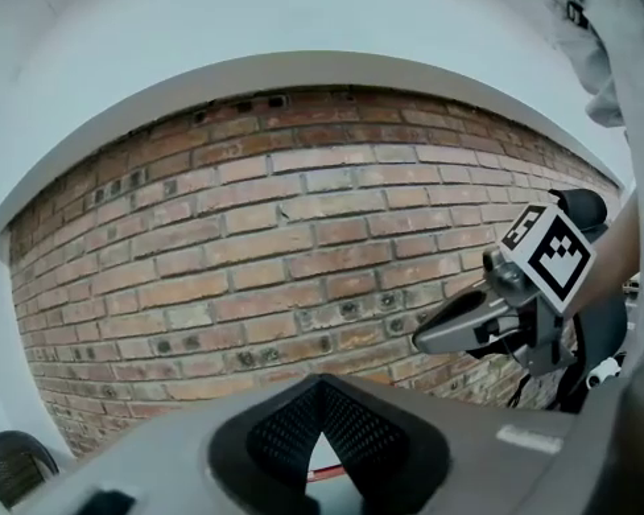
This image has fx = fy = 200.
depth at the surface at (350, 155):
45 centimeters
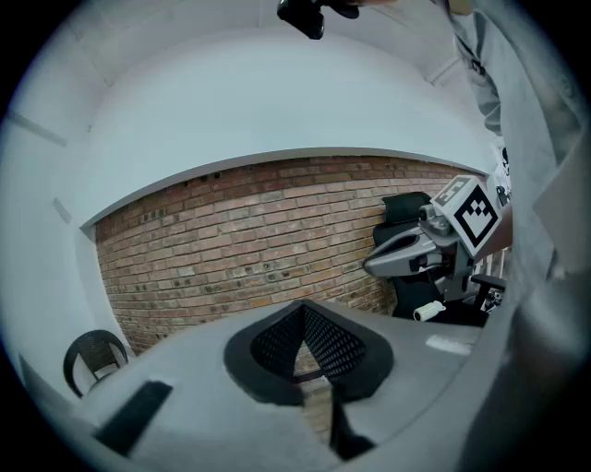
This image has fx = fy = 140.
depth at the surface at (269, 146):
55 centimeters
